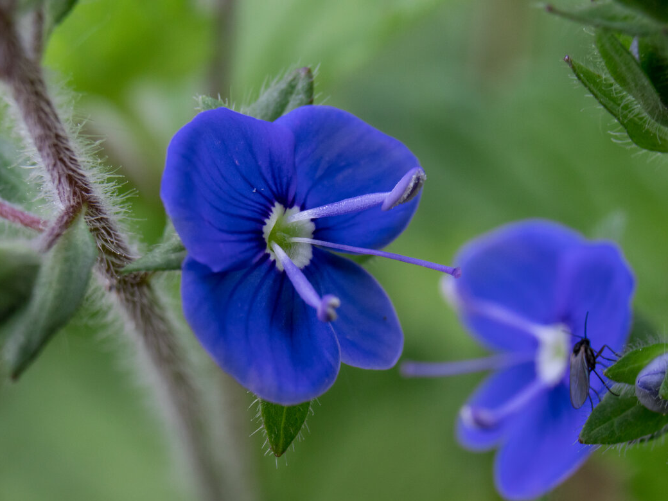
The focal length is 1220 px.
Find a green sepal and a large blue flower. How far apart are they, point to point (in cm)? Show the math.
Green sepal: at (628, 112), depth ≈ 5.4 cm
Large blue flower: at (284, 239), depth ≈ 5.6 cm
Difference in the image plane ≈ 1.6 cm
Depth difference = 5.6 − 5.4 = 0.2 cm
Total distance = √(difference in the image plane² + depth difference²) = √(1.6² + 0.2²) = 1.6 cm
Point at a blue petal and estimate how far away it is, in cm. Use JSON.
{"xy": [227, 185], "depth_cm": 5.2}
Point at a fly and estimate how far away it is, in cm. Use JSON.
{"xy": [584, 369], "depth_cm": 5.5}
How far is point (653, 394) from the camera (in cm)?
5.3
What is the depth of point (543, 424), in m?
0.065
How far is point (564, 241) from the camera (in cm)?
6.7
